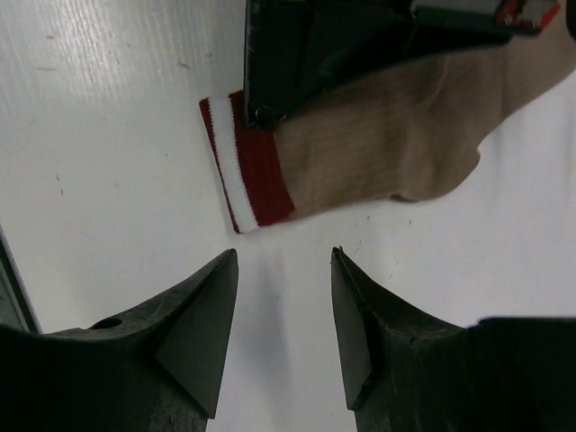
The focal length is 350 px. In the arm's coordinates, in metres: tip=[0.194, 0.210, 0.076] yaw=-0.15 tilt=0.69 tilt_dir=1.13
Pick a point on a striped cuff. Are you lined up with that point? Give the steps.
Striped cuff: at (258, 200)
Spot straight below the gripper: (264, 224)
Error right in the picture ≈ -0.003 m
Error up in the picture ≈ 0.015 m
Picture right, in the arm's axes = (cos(yaw), sin(yaw)) = (cos(-0.15), sin(-0.15)) = (0.989, -0.149)
Picture up, in the arm's axes = (-sin(yaw), cos(yaw)) = (0.149, 0.989)
Move = error right × picture right + error up × picture up = -0.003 × (0.989, -0.149) + 0.015 × (0.149, 0.989) = (-0.001, 0.015) m
Target = tip + move = (0.194, 0.210) + (-0.001, 0.015) = (0.193, 0.225) m
Length of the move = √((-0.001)² + 0.015²) = 0.015 m
Lined up (within 0.02 m)? 0.015 < 0.02, so yes
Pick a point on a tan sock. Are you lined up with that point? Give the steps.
Tan sock: at (399, 132)
Spot straight below the gripper: (264, 224)
Error right in the picture ≈ 0.087 m
Error up in the picture ≈ 0.052 m
Picture right, in the arm's axes = (cos(yaw), sin(yaw)) = (cos(-0.15), sin(-0.15)) = (0.989, -0.149)
Picture up, in the arm's axes = (-sin(yaw), cos(yaw)) = (0.149, 0.989)
Move = error right × picture right + error up × picture up = 0.087 × (0.989, -0.149) + 0.052 × (0.149, 0.989) = (0.094, 0.038) m
Target = tip + move = (0.194, 0.210) + (0.094, 0.038) = (0.288, 0.248) m
Length of the move = √(0.094² + 0.038²) = 0.101 m
Lined up (within 0.02 m)? 0.101 ≥ 0.02, so no
